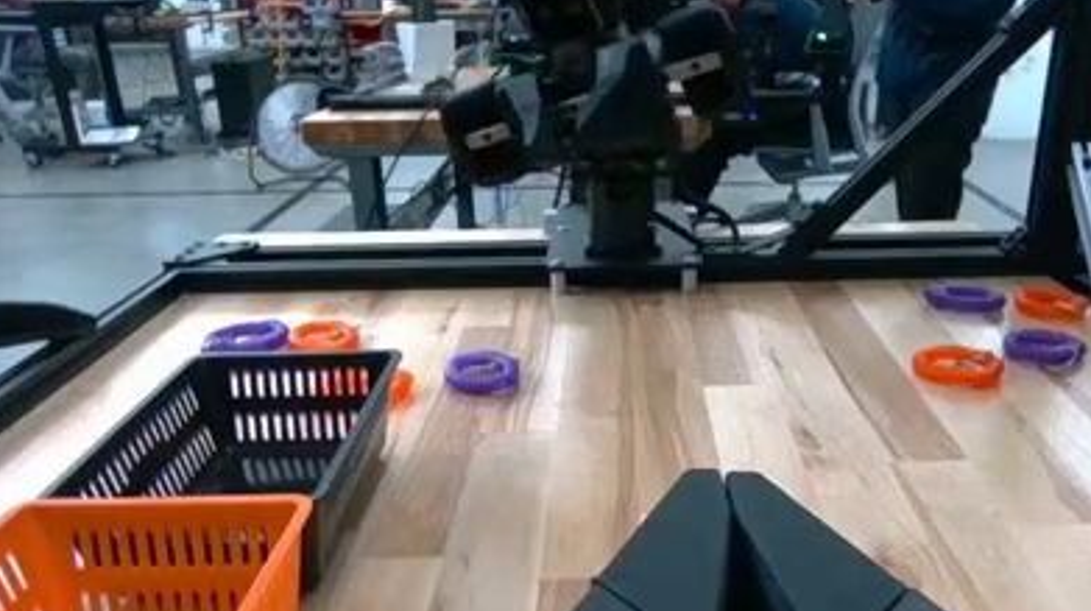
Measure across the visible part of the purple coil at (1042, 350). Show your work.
Physical size ≈ 5.2 cm
Endpoints: (1005, 350), (1086, 350)
Size in the image = 1086 - 1005 = 81 px
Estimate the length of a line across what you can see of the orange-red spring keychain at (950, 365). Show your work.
Physical size ≈ 5.5 cm
Endpoints: (913, 362), (1002, 371)
Size in the image = sqrt((1002 - 913)^2 + (371 - 362)^2) = 89 px
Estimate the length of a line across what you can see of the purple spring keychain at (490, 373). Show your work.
Physical size ≈ 4.6 cm
Endpoints: (447, 373), (517, 373)
Size in the image = 517 - 447 = 70 px
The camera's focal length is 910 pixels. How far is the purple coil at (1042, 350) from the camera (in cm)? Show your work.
Distance from the camera = focal length * physical size / size in the image = 910 * 5.2 / 81 = 58.4 cm
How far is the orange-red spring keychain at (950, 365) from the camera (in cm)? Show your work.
Distance from the camera = focal length * physical size / size in the image = 910 * 5.5 / 89 = 56.2 cm
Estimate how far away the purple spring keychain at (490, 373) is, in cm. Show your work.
Distance from the camera = focal length * physical size / size in the image = 910 * 4.6 / 70 = 59.8 cm
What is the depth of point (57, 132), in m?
3.866
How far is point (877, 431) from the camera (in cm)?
51.4
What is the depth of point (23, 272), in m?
2.699
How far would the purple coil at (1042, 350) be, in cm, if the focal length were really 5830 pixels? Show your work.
Distance from the camera = focal length * physical size / size in the image = 5830 * 5.2 / 81 = 374.3 cm
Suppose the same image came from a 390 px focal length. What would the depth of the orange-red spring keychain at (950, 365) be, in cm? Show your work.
Distance from the camera = focal length * physical size / size in the image = 390 * 5.5 / 89 = 24.1 cm
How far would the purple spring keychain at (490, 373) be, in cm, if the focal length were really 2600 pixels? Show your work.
Distance from the camera = focal length * physical size / size in the image = 2600 * 4.6 / 70 = 170.9 cm
